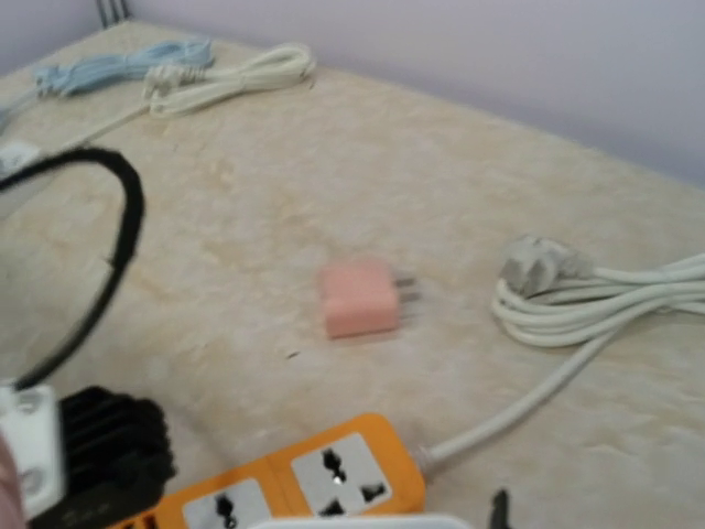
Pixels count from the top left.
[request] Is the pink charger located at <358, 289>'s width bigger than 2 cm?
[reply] yes
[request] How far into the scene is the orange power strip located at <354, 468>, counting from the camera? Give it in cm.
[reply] 23.1
